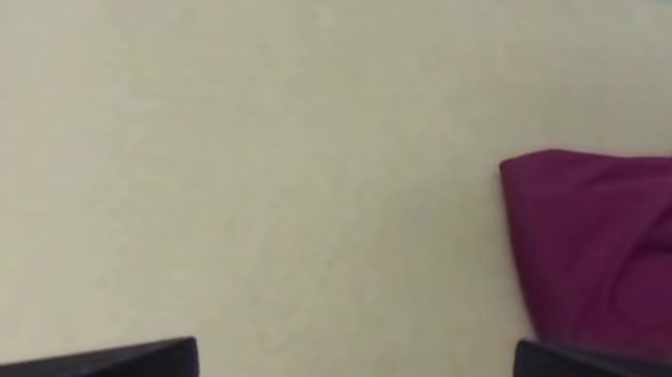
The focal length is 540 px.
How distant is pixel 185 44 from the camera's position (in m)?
0.353

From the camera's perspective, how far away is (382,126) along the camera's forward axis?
0.333 metres

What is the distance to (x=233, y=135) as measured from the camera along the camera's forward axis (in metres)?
0.323

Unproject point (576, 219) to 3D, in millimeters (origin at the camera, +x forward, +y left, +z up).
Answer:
(285, -138, -17)

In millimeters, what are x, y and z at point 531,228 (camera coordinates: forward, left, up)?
(289, -111, -22)

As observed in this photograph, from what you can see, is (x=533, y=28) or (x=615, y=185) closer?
(x=615, y=185)

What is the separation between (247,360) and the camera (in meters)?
0.265

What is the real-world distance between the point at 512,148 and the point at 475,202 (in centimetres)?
5.1

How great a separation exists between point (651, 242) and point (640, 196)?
0.101 feet

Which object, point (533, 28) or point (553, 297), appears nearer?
point (553, 297)

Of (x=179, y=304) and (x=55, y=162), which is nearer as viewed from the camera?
(x=179, y=304)

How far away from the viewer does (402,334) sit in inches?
10.91

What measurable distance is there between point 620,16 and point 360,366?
14.55 inches

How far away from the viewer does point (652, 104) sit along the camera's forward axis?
36.6cm

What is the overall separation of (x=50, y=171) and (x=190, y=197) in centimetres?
9.7

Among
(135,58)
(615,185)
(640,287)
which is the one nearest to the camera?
(640,287)

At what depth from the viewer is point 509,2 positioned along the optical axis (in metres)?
0.397

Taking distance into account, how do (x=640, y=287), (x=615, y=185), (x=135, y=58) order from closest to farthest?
(x=640, y=287), (x=615, y=185), (x=135, y=58)

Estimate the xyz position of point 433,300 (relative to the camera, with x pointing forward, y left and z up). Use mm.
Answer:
(286, -54, -61)

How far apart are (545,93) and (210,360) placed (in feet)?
0.927

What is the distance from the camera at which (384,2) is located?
0.383m

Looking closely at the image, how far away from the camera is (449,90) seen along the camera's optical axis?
35.0cm

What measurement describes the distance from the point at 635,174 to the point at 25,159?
392 mm
